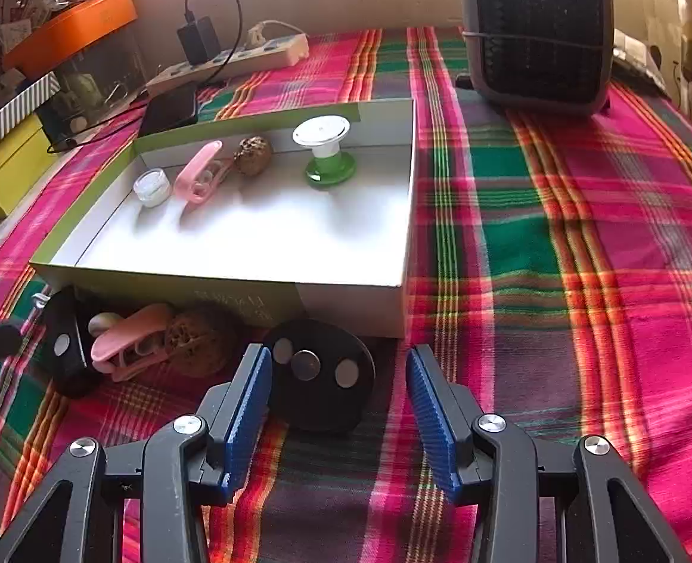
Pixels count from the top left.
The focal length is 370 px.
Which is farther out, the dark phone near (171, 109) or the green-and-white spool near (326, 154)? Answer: the dark phone
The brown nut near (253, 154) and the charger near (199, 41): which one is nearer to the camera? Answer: the brown nut
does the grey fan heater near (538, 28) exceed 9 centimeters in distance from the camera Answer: yes
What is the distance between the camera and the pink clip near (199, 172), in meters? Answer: 0.222 meters
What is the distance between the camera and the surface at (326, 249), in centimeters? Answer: 18.5 centimeters
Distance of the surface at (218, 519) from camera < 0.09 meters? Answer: no
